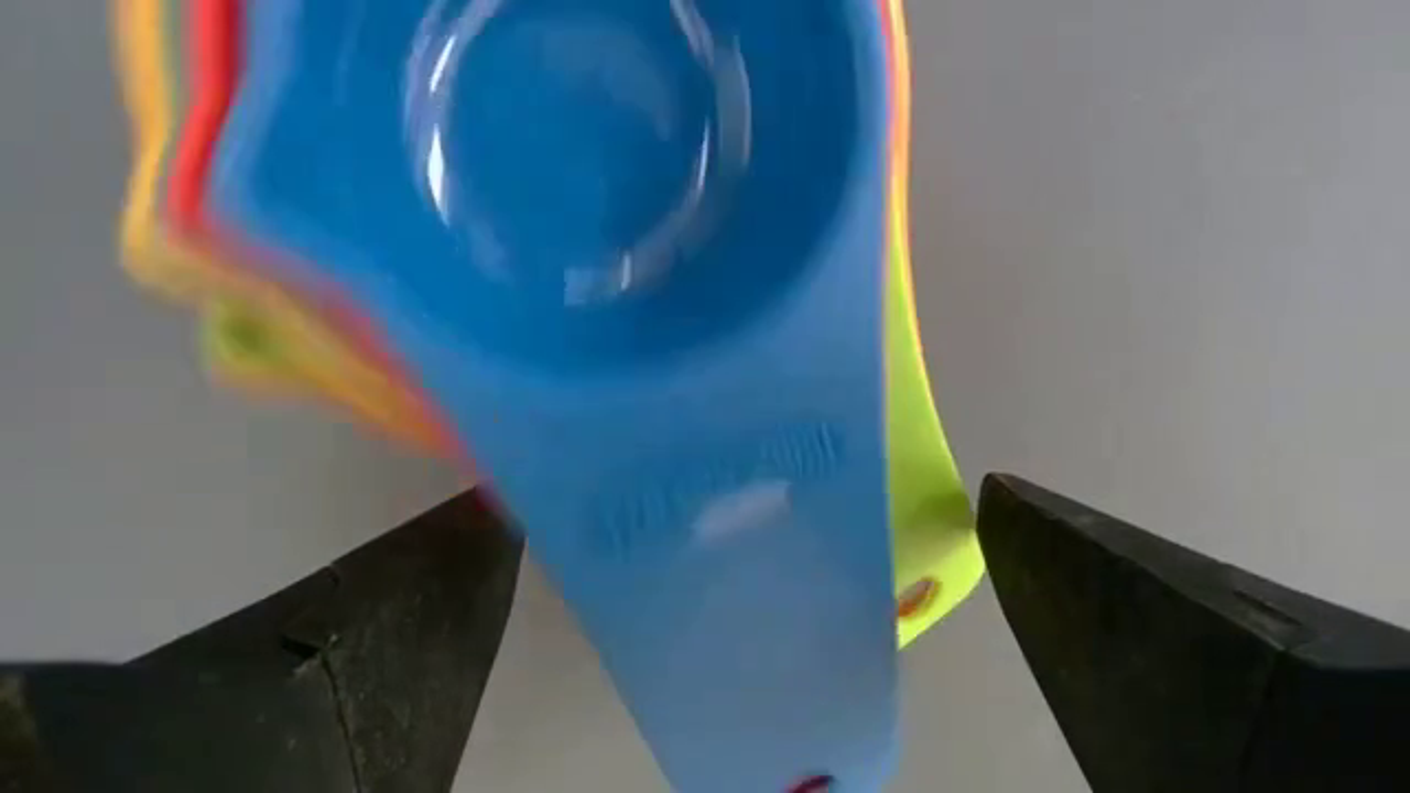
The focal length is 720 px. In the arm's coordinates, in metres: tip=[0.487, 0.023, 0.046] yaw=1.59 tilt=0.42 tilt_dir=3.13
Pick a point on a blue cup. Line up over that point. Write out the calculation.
Blue cup: at (591, 201)
Where the gripper would land: (771, 522)
Gap right in the image ≈ -0.023 m
Gap up in the image ≈ 0.041 m
Image right, in the arm's axes = (cos(yaw), sin(yaw)) = (cos(1.59), sin(1.59)) = (-0.019, 1.000)
Image up, in the arm's axes = (-sin(yaw), cos(yaw)) = (-1.000, -0.019)
Move = gap right × image right + gap up × image up = -0.023 × (-0.019, 1.000) + 0.041 × (-1.000, -0.019) = (-0.041, -0.024) m
New position = tip + move = (0.487, 0.023) + (-0.041, -0.024) = (0.446, -0.001) m
Length of the move = √((-0.041)² + (-0.024)²) = 0.048 m
Lined up before moving (within 0.02 m)? 0.048 ≥ 0.02, so no
